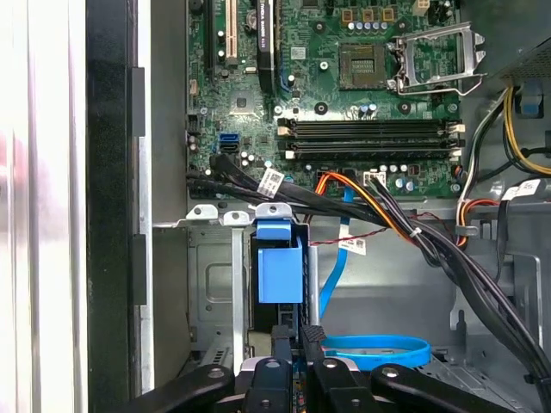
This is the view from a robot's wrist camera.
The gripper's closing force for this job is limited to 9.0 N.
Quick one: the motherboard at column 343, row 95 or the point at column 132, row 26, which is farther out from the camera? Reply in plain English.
Comparing how far the point at column 132, row 26 and the motherboard at column 343, row 95 are from the camera, the farther is the motherboard at column 343, row 95.
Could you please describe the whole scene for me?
The photo looks into an open grey computer case with a green motherboard at the top. Bundles of black and coloured wires cross the middle, and a flat blue cable runs down and loops near the bottom. A black gripper reaches in from the lower edge.
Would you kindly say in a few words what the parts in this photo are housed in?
An open metal computer case
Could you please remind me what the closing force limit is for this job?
9.0 N
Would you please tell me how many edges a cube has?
A cube has twelve edges.
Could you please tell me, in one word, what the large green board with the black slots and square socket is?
Motherboard
